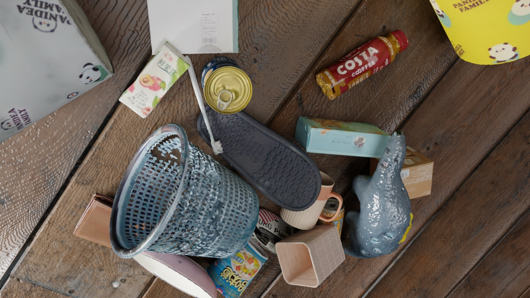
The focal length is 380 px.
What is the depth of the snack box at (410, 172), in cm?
80.3
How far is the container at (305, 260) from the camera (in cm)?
76.8
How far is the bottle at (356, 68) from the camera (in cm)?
70.8
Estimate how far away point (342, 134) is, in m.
0.722
